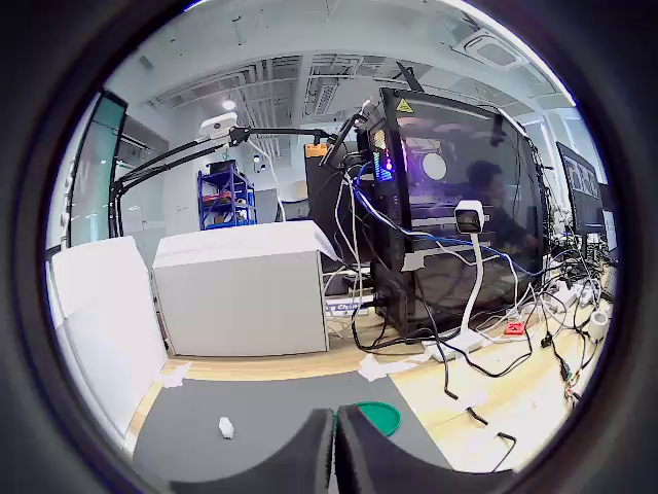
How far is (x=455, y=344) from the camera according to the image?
44.0 cm

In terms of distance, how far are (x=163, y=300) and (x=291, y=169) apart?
460.8 centimetres

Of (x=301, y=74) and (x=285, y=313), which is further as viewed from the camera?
(x=301, y=74)

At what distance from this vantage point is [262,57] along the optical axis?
200.1cm

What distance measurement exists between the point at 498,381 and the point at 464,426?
113 millimetres

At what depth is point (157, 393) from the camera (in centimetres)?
32.7

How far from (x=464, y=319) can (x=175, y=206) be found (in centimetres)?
469.9

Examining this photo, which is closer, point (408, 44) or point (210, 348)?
point (210, 348)

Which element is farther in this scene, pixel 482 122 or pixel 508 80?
pixel 508 80

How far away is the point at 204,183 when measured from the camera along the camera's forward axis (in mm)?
4512

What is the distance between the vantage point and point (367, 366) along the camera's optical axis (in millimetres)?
452

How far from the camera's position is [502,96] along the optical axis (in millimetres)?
2979

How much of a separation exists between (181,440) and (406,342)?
17.80 inches

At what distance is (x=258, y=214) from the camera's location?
4922mm

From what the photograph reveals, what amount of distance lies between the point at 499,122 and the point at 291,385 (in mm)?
709

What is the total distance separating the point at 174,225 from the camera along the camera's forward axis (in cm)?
411.5

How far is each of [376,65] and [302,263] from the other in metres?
3.49

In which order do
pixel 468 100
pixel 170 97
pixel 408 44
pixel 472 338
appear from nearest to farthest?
1. pixel 472 338
2. pixel 408 44
3. pixel 170 97
4. pixel 468 100

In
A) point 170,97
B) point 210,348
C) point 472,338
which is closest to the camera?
point 472,338

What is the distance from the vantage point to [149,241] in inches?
135.38

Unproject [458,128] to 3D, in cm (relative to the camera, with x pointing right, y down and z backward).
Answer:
(25.3, -25.5, -47.0)

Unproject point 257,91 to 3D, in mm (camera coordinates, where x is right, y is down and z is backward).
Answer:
(-1089, -2404, -3410)

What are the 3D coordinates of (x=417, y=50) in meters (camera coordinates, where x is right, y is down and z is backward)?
(0.945, -2.253, -2.113)
